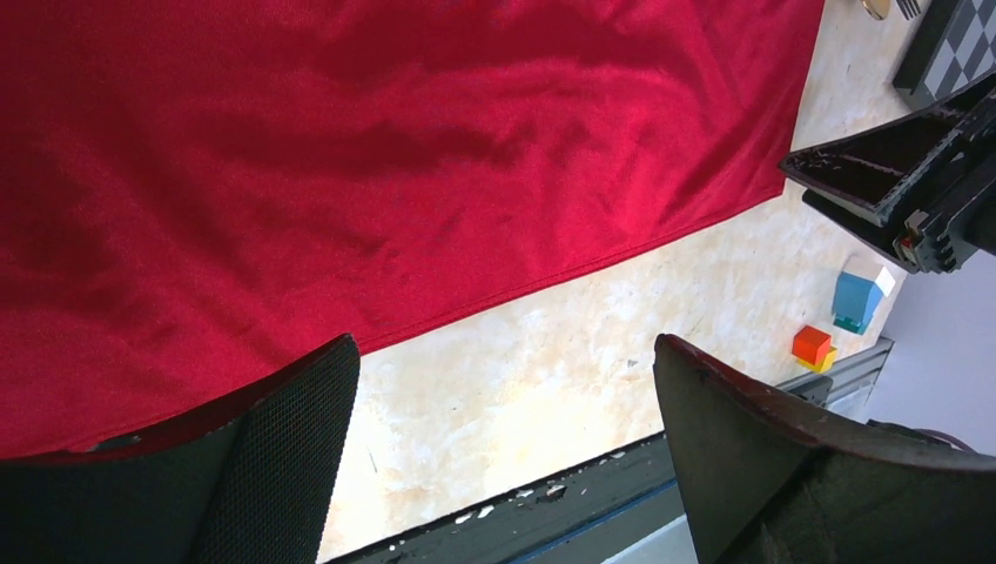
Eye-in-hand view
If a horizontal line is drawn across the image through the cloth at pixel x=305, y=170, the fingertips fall below it.
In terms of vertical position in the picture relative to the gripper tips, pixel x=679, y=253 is further up.
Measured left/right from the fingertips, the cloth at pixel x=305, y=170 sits 73mm to the left.
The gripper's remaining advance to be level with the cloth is 68mm.
